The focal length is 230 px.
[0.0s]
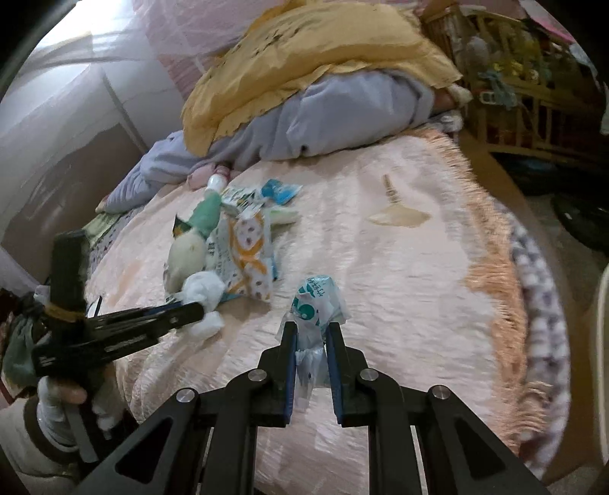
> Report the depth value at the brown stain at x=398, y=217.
24.1 cm
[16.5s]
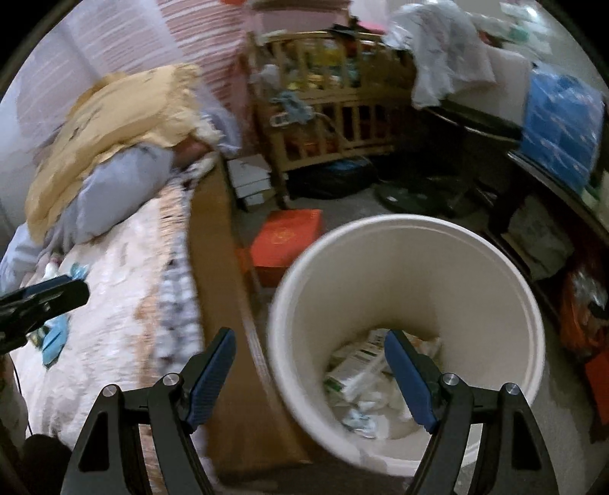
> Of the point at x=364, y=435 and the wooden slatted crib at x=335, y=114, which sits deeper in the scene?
the wooden slatted crib at x=335, y=114
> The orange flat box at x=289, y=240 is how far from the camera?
79.4 cm
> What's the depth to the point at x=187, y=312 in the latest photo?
19.0 cm
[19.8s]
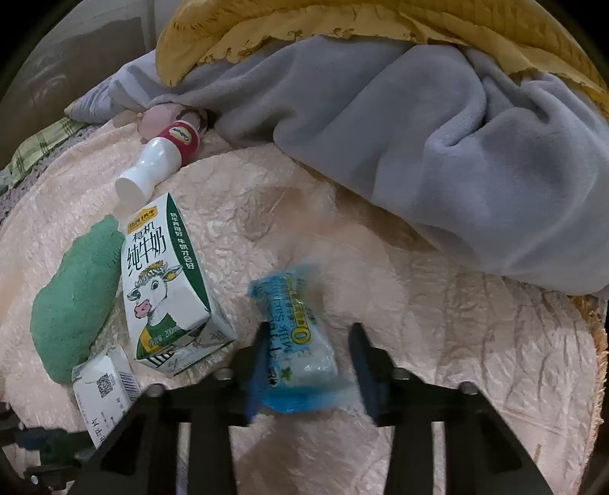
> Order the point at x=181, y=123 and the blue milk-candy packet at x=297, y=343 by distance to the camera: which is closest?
the blue milk-candy packet at x=297, y=343
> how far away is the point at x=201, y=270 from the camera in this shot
11.3 cm
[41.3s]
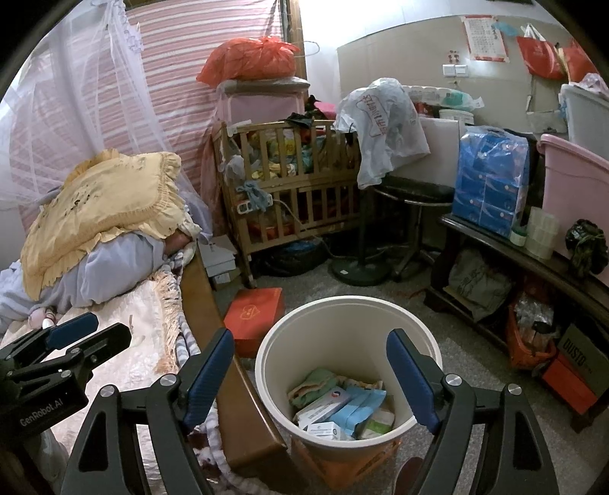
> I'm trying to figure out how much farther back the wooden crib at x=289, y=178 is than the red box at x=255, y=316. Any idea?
18.3 cm
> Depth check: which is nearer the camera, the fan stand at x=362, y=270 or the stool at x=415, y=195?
the stool
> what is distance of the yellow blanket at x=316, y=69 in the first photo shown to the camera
30.9 cm
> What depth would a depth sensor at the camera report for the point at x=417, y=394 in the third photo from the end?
6.8 cm
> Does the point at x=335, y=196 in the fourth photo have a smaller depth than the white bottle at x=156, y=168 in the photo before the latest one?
no
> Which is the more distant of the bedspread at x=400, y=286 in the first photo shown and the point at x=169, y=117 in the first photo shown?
the point at x=169, y=117 in the first photo shown
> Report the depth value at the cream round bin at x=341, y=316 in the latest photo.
41.9 cm
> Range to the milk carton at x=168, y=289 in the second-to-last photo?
9.8 cm
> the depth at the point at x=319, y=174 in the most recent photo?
114.4 cm
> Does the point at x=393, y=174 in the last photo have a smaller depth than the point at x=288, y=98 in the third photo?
no
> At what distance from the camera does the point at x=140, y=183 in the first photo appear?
83.9 cm
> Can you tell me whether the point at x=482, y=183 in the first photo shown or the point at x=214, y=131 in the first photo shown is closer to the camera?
the point at x=482, y=183 in the first photo shown
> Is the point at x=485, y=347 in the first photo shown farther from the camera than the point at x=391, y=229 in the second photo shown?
no
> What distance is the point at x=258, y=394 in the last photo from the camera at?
27.4 cm
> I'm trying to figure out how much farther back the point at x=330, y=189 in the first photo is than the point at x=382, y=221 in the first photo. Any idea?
9.0 cm
